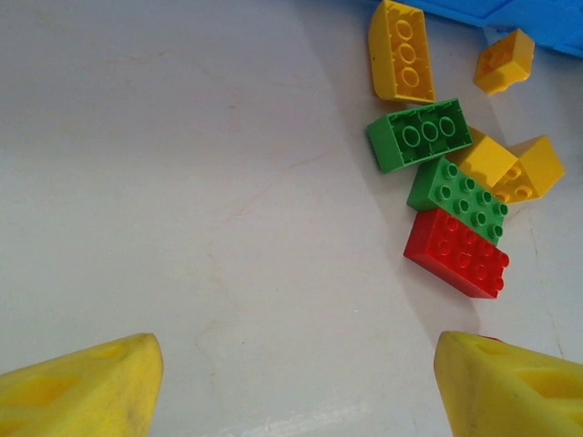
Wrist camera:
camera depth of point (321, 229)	20 centimetres.
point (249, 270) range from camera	18 centimetres.
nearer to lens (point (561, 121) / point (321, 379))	Point (321, 379).
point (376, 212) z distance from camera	22 centimetres.
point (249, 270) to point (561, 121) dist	32 centimetres.
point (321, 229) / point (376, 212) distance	4 centimetres.
